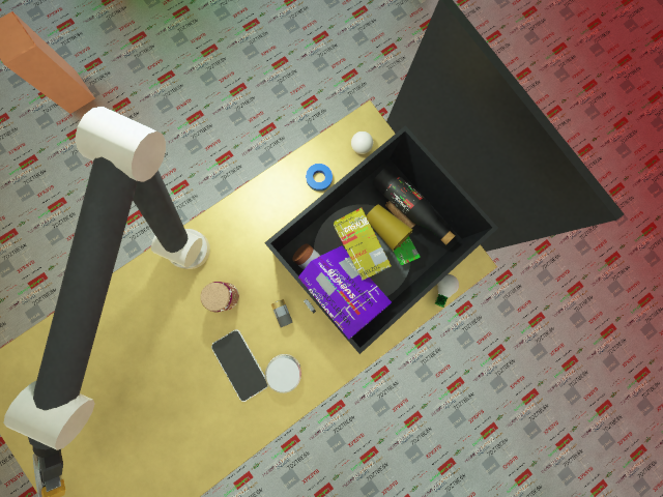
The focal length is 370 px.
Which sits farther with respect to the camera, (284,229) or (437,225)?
(437,225)

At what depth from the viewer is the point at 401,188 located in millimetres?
880

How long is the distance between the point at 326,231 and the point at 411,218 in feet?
0.691

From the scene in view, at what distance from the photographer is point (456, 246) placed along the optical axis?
3.026 feet

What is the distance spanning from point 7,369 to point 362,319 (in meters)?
0.850

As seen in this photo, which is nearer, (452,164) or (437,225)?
(437,225)

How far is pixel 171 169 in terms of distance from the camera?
6.156 feet

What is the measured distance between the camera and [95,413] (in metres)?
0.872

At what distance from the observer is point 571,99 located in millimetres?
2036

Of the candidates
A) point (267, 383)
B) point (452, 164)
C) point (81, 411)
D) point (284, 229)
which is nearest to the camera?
point (81, 411)

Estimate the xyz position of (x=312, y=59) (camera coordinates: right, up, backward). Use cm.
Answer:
(-10.2, 100.9, -198.7)

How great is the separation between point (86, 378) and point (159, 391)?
17.3cm

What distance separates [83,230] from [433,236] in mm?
755

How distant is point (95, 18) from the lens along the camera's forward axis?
6.405 feet

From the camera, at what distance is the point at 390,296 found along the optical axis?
93.7 cm

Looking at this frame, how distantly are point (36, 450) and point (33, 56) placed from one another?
162.2 cm

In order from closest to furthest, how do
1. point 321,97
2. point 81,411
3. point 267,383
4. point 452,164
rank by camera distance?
point 81,411, point 267,383, point 452,164, point 321,97

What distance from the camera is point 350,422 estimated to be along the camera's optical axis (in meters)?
1.774

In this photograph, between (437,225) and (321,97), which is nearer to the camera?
(437,225)

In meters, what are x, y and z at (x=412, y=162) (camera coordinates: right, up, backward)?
(0.194, 0.206, -0.888)

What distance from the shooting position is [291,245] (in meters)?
0.940

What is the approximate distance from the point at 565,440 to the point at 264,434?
5.481 ft

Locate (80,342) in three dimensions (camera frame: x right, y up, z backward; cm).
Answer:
(-35.6, -13.3, -52.8)
